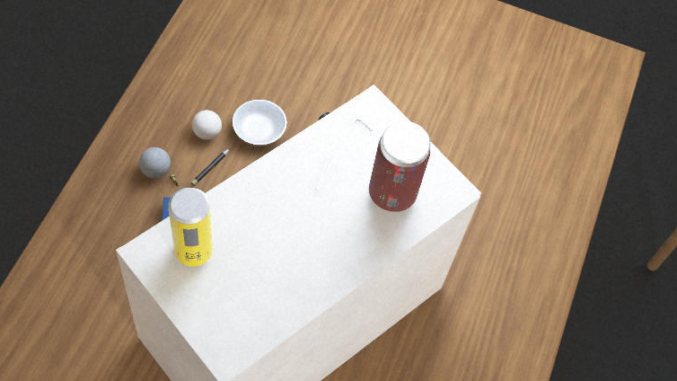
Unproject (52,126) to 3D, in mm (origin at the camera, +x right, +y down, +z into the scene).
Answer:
(-772, -173, 2621)

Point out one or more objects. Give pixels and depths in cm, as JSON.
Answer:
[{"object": "jar", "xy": [400, 166], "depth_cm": 130.6}, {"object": "ball", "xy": [154, 163], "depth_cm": 173.6}, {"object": "bowl", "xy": [259, 122], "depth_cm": 185.5}]

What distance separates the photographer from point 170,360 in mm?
1490

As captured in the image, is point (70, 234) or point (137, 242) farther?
point (70, 234)

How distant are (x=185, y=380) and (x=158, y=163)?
1.432 ft

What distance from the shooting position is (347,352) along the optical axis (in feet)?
5.25

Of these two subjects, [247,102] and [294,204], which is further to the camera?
[247,102]

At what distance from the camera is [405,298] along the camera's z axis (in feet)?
5.22

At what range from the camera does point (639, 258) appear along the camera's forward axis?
2571 mm

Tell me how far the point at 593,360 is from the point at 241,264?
135.0 cm

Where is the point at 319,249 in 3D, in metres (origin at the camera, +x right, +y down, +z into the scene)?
(-0.027, 0.083, 1.370)

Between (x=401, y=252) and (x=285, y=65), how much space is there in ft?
2.22

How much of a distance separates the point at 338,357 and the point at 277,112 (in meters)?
0.51

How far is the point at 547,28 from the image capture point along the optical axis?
2037 millimetres

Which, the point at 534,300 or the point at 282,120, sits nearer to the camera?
the point at 534,300

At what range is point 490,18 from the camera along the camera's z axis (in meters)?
2.04

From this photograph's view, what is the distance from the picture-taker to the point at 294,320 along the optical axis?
131.4cm

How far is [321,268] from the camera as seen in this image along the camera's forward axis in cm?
135.6
